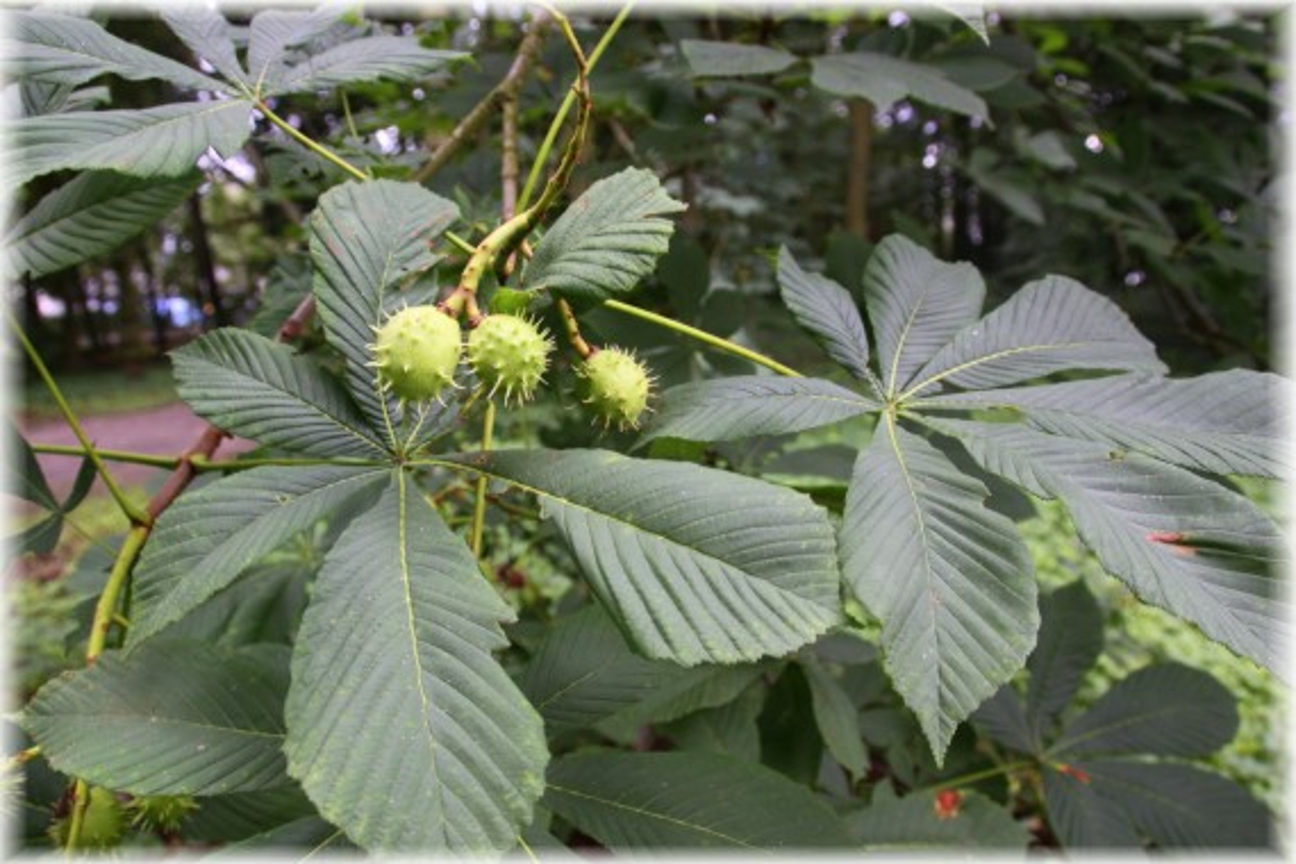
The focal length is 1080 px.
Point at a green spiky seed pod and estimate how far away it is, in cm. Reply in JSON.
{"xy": [417, 353], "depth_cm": 39.9}
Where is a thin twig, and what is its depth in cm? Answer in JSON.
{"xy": [76, 426], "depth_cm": 52.0}
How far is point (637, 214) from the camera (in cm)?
43.3
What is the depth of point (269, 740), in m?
0.440
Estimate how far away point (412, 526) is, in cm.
40.9
